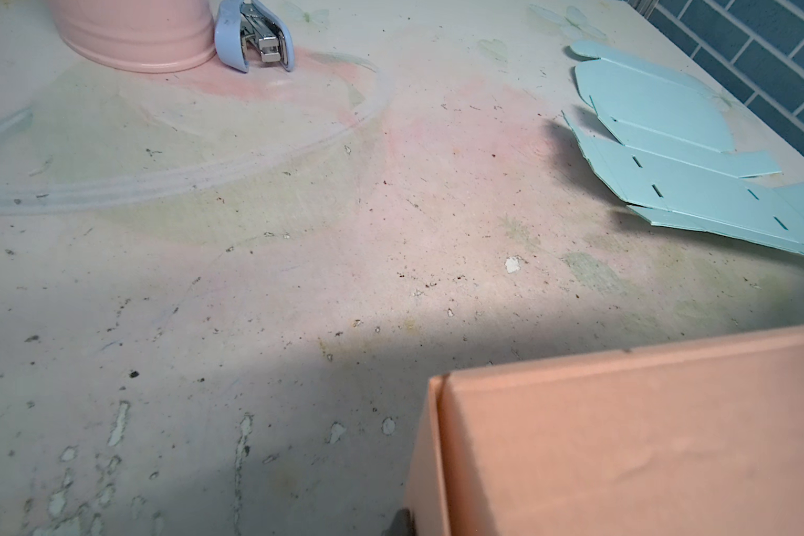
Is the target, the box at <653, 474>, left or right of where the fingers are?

right

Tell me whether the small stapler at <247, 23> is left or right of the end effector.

left

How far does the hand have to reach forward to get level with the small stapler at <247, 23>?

roughly 25.6 centimeters

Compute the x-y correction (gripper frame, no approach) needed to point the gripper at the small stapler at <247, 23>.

13.3 centimeters left, then 15.1 centimeters up

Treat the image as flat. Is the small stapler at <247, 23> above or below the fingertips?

above

